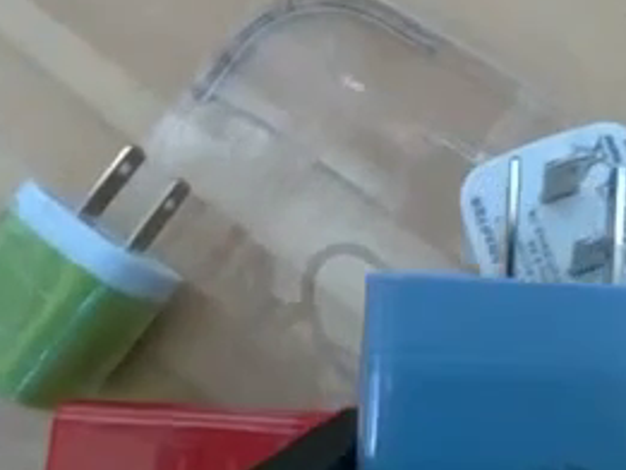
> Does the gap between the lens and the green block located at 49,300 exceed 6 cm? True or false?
True
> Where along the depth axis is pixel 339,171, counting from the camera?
Around 17.7 cm
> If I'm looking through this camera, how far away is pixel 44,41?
Around 20.5 cm
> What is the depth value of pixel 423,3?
Around 18.2 cm
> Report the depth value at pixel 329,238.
Around 17.3 cm
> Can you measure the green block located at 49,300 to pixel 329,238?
Around 5.6 cm
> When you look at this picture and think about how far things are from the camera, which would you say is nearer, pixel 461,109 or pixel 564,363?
Pixel 564,363
